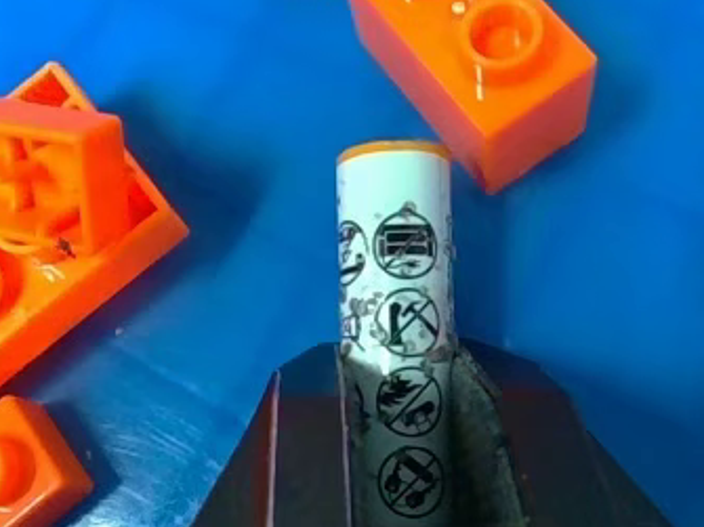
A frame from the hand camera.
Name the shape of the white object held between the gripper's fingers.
A cylinder
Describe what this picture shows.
A gripper's dark fingers hold a white cylinder printed with black warning symbols, which looks like a battery, above a blue surface with orange toy bricks around it.
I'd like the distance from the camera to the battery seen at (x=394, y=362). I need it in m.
Around 0.092 metres.
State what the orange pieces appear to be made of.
They appear to be made of hard, shiny plastic.
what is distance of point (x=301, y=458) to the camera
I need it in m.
Around 0.071 metres.
